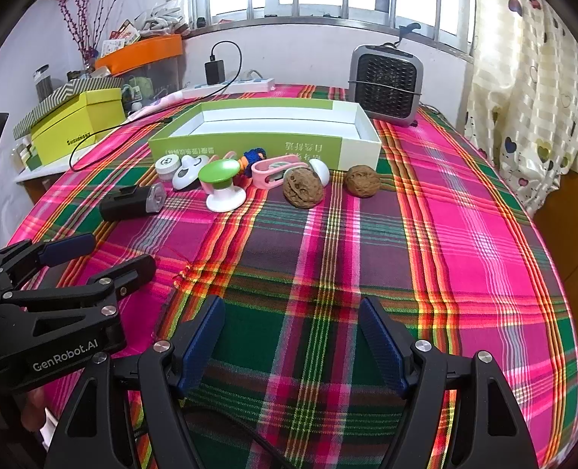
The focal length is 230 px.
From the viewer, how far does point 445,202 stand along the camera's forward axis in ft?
0.620

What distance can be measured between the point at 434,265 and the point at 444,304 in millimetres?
31

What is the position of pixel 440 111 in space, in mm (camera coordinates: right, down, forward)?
(480, -393, 546)

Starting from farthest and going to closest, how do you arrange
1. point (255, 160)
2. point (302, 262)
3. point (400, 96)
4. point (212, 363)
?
point (400, 96) → point (255, 160) → point (302, 262) → point (212, 363)

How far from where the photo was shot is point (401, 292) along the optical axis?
0.415 ft

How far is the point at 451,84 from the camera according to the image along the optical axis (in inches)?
18.49

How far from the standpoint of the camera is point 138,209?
0.548ft

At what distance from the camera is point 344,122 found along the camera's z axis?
0.310m

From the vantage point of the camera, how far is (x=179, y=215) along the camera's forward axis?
176 mm

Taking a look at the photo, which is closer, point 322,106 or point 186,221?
point 186,221

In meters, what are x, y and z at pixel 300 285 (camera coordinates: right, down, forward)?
(0.007, 0.029, 0.132)

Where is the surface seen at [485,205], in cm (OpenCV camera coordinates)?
(22.1, -3.5, 19.1)

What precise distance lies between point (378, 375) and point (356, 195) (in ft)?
0.447

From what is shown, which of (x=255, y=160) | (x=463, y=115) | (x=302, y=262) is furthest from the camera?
(x=463, y=115)

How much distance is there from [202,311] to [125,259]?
0.325 feet

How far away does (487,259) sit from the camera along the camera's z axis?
0.140m

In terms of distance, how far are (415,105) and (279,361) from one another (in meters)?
0.388

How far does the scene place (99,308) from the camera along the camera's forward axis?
0.235 ft

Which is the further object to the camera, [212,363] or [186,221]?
[186,221]

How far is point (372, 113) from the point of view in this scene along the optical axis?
1.061ft

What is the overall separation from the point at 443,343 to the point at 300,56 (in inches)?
28.81

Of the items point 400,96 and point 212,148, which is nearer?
point 212,148

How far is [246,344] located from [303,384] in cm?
3.5
